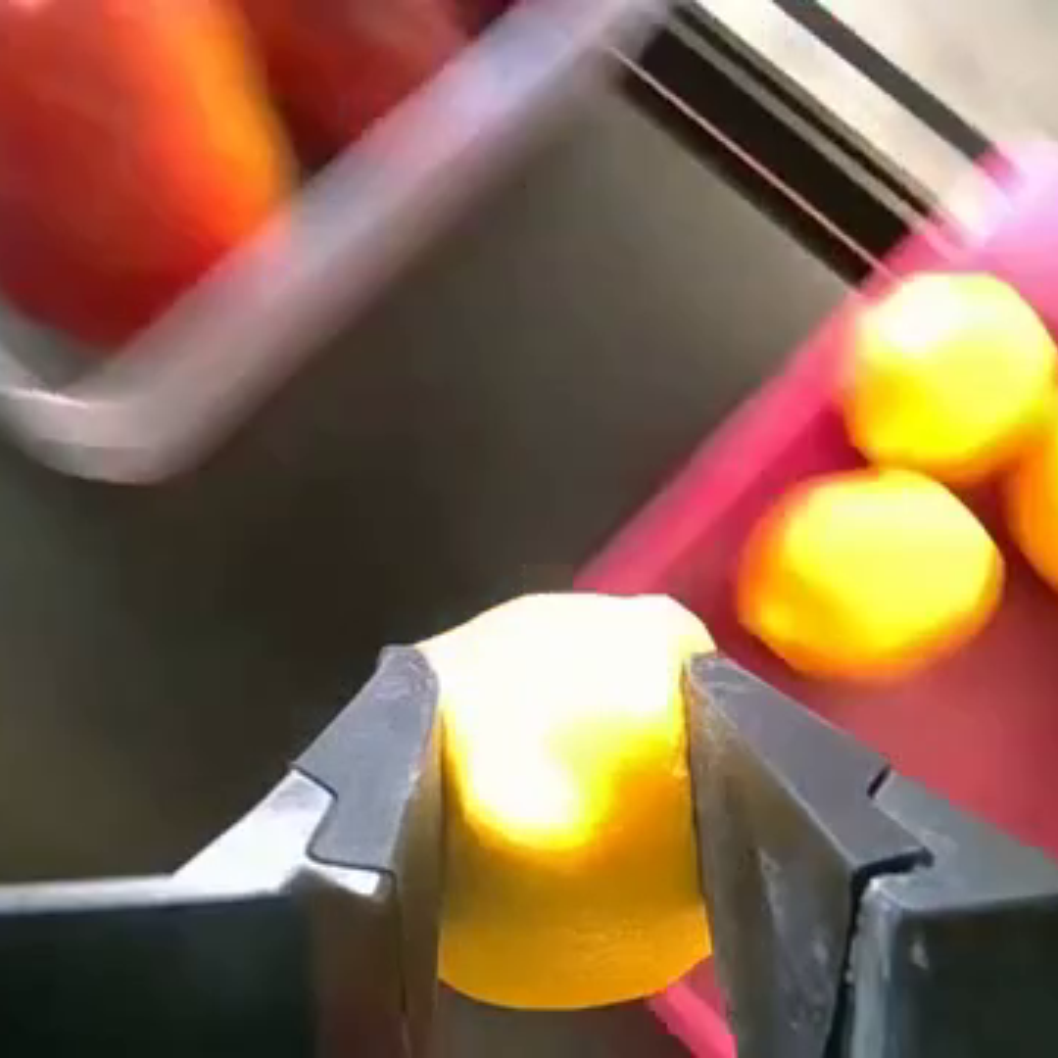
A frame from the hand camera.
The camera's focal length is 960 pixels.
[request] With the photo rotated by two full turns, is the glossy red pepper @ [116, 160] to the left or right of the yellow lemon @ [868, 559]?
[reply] left
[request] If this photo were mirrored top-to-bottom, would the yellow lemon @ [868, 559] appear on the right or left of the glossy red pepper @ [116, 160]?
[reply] right
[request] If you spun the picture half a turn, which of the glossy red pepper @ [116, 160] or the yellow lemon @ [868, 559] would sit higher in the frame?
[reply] the yellow lemon
